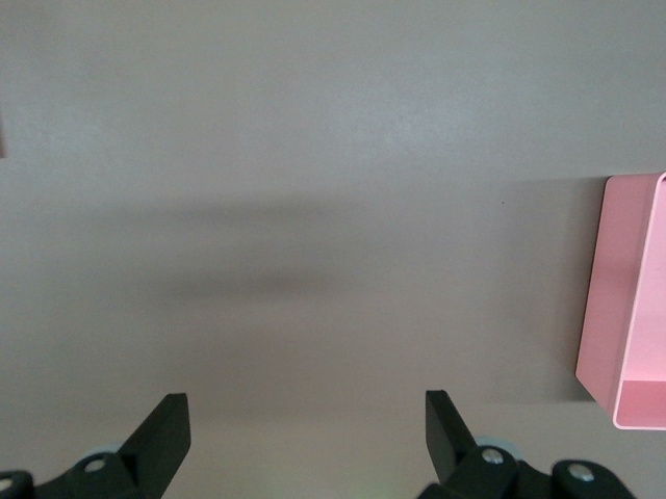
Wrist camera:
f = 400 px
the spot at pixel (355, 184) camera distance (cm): 54.2
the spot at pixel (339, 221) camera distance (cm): 55.4
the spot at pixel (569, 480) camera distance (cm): 9.2
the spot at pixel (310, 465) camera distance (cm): 64.4
